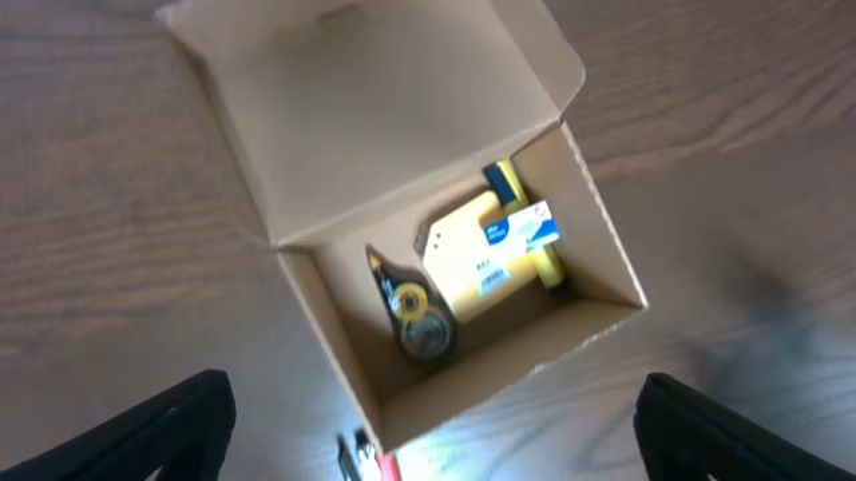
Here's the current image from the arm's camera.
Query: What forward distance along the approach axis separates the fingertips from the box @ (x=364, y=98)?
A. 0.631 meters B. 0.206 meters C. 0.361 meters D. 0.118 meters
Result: B
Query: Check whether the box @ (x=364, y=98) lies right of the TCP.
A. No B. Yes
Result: A
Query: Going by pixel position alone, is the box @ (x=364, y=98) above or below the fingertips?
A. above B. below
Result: A
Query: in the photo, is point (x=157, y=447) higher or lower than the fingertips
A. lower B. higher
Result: A
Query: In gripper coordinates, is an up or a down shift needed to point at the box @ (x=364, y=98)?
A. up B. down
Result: A
